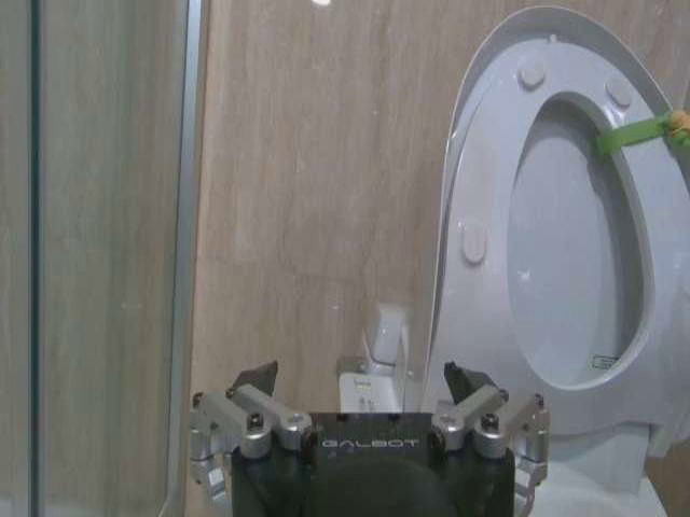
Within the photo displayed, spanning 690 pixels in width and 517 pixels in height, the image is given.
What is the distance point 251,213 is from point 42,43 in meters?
0.432

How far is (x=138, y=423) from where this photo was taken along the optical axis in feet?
2.021

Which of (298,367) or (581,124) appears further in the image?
(298,367)

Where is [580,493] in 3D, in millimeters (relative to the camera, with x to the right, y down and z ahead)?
(335, 249, 498)

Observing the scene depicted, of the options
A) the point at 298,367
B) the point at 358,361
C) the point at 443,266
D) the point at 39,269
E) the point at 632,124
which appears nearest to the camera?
the point at 39,269

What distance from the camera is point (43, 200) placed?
32.7 centimetres

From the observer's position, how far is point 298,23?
2.296ft

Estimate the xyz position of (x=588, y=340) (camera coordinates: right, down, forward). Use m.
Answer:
(0.361, 0.087, 0.520)

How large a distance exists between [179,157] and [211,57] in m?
0.171

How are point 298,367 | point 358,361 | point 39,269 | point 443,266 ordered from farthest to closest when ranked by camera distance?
point 298,367
point 358,361
point 443,266
point 39,269

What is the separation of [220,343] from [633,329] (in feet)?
2.428

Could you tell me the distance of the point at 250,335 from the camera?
2.465 ft

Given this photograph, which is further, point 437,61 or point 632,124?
point 437,61

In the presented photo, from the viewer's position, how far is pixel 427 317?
0.456 metres

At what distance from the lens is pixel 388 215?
762mm

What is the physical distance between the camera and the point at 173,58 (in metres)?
0.602

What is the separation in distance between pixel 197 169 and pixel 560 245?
25.69 inches

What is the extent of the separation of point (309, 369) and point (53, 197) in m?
0.526

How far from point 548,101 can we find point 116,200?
620 millimetres

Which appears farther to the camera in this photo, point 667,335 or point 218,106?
point 218,106

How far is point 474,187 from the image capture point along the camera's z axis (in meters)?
0.452

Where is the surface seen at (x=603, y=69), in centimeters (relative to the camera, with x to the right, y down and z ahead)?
(38.4, -21.9, 52.0)

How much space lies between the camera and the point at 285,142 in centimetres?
72.5
